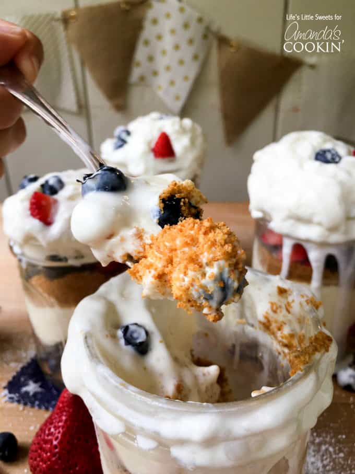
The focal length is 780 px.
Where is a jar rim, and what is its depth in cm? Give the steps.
Location: (198, 405)
Endpoints: (110, 384), (333, 344)
Size in pixels = √((333 - 110)² + (384 - 344)²) = 227 px
Physical size ≈ 8.0 cm
Depth = focal length · physical size / size in pixels = 780 · 8.0 / 227 = 27.5 cm
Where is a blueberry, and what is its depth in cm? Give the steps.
Location: (104, 181)
Endpoints: (82, 184), (125, 177)
Size in pixels = √((125 - 82)² + (184 - 177)²) = 44 px
Physical size ≈ 1.6 cm
Depth = focal length · physical size / size in pixels = 780 · 1.6 / 44 = 28.4 cm
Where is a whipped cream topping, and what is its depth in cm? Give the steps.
Location: (195, 422)
Endpoints: (61, 361), (331, 394)
Size in pixels = √((331 - 61)² + (394 - 361)²) = 272 px
Physical size ≈ 10.1 cm
Depth = focal length · physical size / size in pixels = 780 · 10.1 / 272 = 29.0 cm
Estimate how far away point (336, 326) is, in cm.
42.8
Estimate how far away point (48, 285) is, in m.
0.398
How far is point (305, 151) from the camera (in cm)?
43.1
